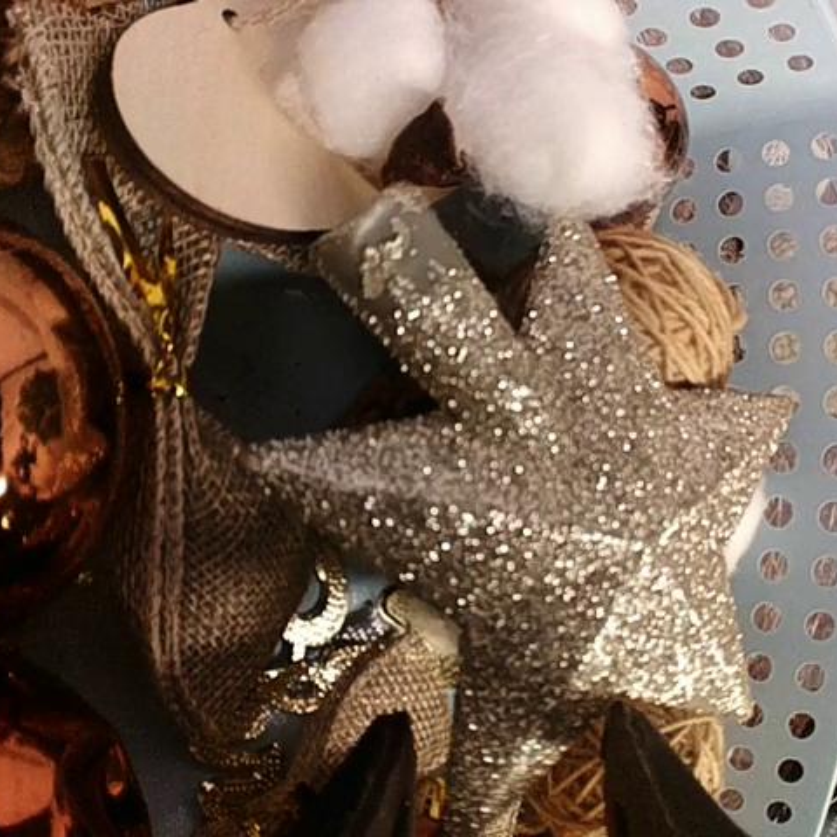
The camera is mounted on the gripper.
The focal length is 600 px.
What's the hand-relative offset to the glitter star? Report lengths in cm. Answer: 0.6 cm to the right, 4.6 cm up, 0.2 cm forward
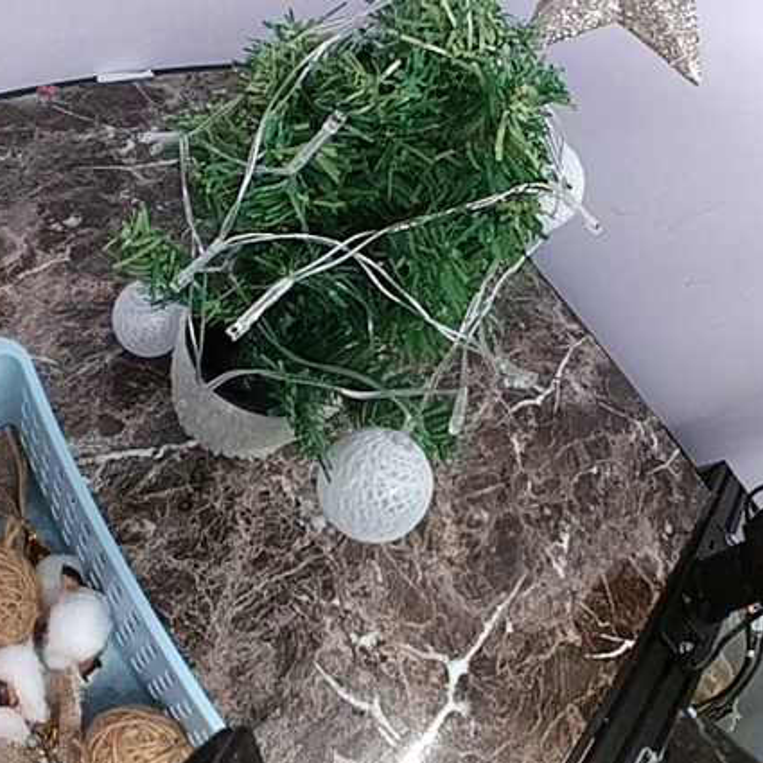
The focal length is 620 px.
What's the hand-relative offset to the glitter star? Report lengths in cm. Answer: 6.9 cm to the right, 14.4 cm up, 14.8 cm forward
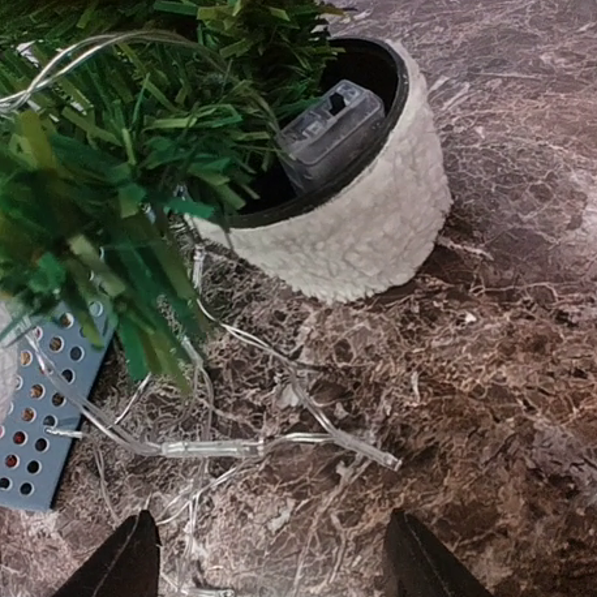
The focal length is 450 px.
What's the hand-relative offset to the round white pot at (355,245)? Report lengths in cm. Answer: 2.7 cm to the right, 4.5 cm up, 7.6 cm forward
